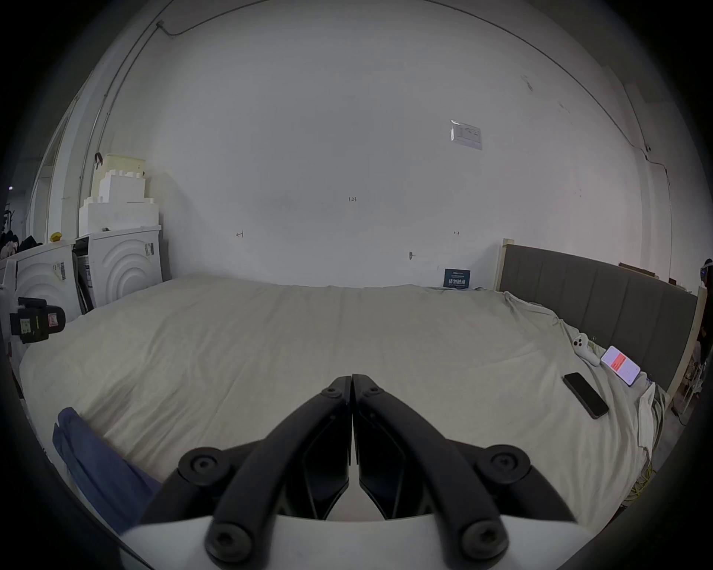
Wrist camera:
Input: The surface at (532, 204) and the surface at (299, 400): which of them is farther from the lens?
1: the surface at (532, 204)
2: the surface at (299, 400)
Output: 1
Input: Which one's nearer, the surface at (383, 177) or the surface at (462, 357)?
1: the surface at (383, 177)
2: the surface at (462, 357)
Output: 2
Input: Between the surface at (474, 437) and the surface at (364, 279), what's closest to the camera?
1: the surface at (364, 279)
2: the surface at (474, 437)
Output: 2
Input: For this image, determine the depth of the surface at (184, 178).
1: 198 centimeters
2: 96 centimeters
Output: 2
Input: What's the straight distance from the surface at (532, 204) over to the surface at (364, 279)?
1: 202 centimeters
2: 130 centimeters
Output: 2
